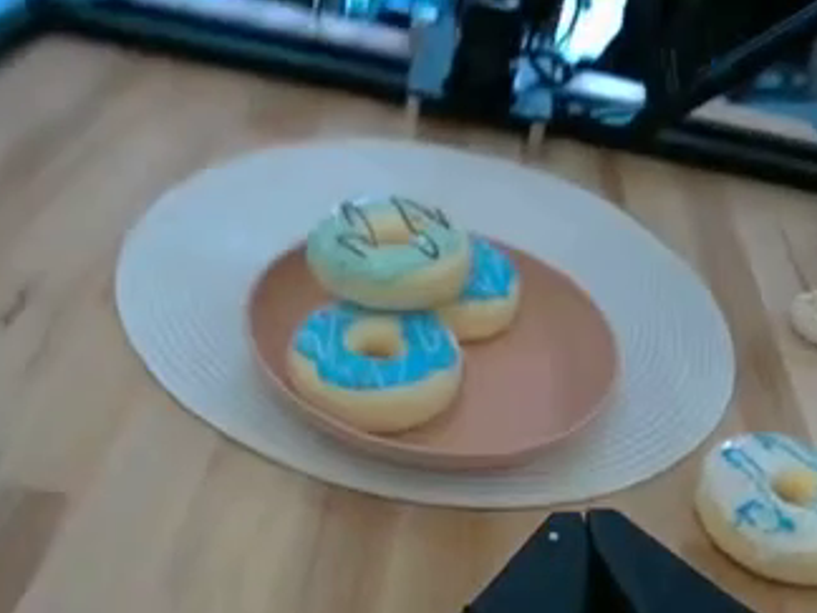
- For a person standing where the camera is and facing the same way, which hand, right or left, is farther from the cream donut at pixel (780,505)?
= left
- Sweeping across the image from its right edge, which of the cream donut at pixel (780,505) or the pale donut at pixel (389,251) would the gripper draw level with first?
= the cream donut
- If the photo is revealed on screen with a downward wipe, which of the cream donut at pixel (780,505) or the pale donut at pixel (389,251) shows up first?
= the pale donut
